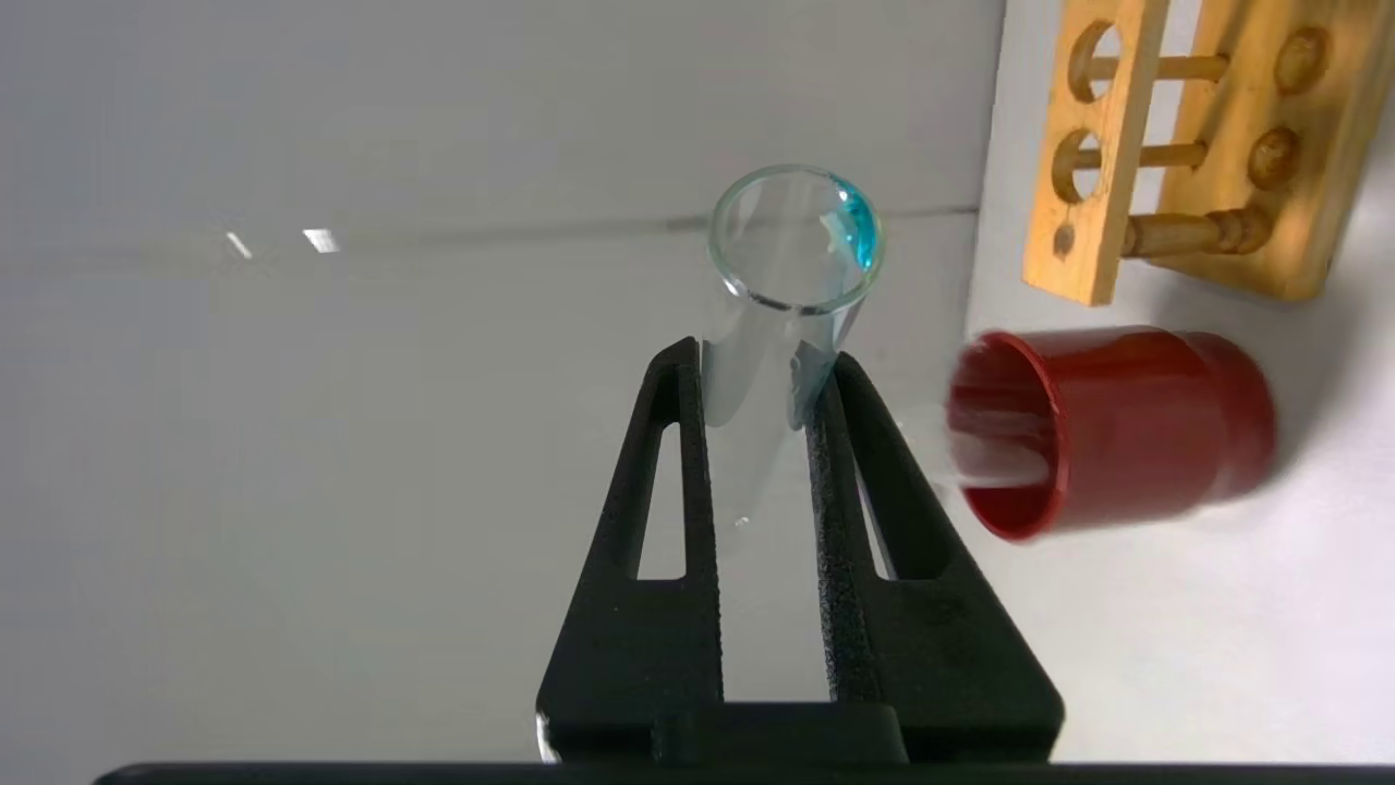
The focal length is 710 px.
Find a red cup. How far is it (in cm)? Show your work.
Location: (1132, 425)
Endpoints: (1097, 329), (1128, 522)
Size in the image = √((1128 − 1097)² + (522 − 329)²) = 195 px
Actual size ≈ 7.2 cm
Depth = focal length × actual size / size in the image = 710 × 7.2 / 195 = 26.2 cm
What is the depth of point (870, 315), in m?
0.456
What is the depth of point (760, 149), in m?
0.406
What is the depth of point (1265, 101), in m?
0.232
